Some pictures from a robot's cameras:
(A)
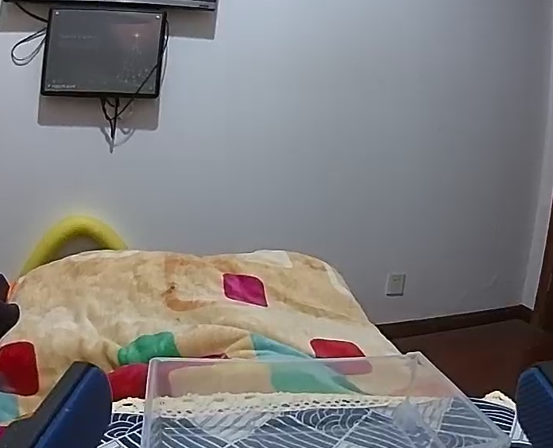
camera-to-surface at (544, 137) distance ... 2.19 metres
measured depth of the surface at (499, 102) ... 2.04 metres
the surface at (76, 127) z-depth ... 1.51 metres
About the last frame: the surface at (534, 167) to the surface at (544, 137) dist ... 0.17 metres
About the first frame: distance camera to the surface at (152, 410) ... 0.33 metres
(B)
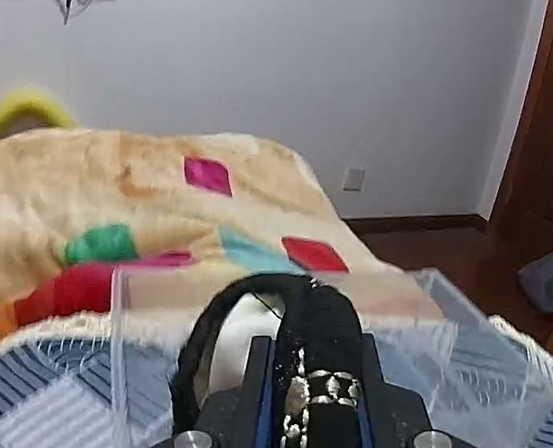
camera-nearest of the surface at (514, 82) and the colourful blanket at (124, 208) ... the colourful blanket at (124, 208)
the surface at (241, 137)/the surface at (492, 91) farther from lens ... the surface at (492, 91)
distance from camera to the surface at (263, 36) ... 1.59 metres
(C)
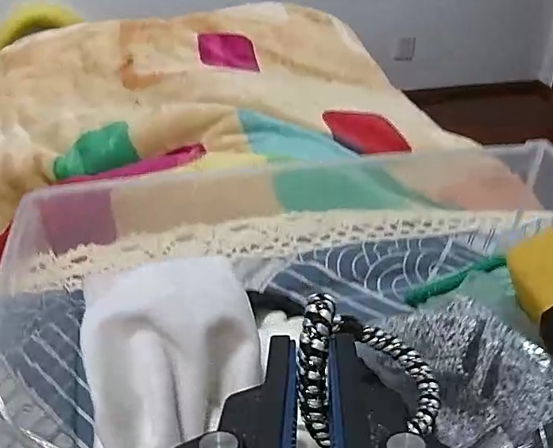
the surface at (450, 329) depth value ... 0.16 metres
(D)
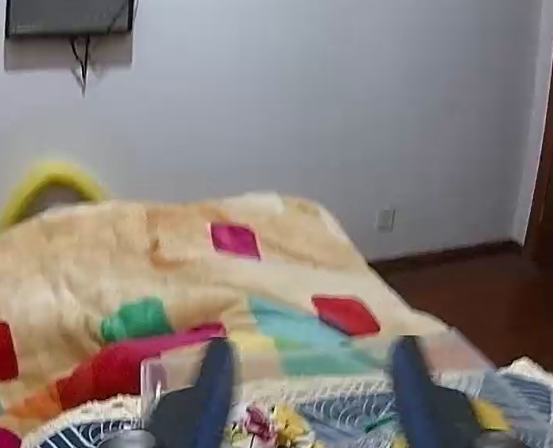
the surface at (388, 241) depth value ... 2.06 metres
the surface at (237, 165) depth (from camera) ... 1.69 metres
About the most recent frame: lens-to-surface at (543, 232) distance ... 2.16 metres
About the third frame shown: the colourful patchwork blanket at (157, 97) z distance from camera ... 0.55 metres
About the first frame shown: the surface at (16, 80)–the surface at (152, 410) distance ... 1.46 metres
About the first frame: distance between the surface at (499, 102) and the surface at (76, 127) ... 1.79 metres
